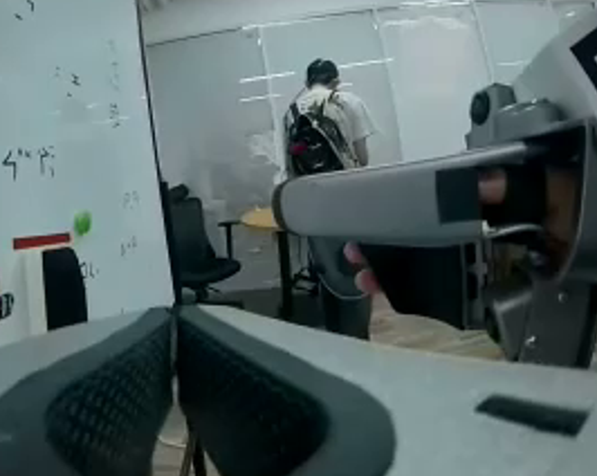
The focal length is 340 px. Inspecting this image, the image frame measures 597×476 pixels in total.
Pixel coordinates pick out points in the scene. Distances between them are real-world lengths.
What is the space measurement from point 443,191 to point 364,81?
3151mm

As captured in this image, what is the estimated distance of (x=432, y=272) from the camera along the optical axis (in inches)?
7.71

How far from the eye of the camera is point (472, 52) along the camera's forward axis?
3.096 meters

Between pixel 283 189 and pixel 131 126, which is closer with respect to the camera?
pixel 283 189

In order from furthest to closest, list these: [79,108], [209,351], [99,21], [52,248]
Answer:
[99,21] → [79,108] → [52,248] → [209,351]

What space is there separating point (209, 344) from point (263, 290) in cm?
284.0

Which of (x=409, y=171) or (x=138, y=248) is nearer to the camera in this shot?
(x=409, y=171)

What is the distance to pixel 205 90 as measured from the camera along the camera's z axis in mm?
2624

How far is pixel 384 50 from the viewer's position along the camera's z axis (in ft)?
9.570

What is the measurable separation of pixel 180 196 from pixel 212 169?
0.432 metres

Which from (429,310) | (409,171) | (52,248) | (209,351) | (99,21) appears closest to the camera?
(209,351)

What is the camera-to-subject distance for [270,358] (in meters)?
0.084

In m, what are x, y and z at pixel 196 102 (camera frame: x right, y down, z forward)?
(-0.815, -1.136, 2.620)

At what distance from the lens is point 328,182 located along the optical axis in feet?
0.446

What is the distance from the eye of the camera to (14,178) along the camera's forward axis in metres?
0.223

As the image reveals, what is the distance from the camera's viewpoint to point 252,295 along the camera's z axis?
2831 millimetres

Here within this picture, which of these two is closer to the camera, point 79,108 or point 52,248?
point 52,248

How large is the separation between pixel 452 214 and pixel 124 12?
0.758 metres

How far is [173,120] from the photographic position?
258.9cm

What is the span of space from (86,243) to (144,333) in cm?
35.1

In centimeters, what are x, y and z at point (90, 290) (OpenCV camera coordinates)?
(-24.8, 7.9, 37.7)

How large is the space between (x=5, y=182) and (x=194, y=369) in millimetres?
246

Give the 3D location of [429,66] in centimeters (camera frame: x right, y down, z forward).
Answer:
(131.2, -149.2, 302.9)
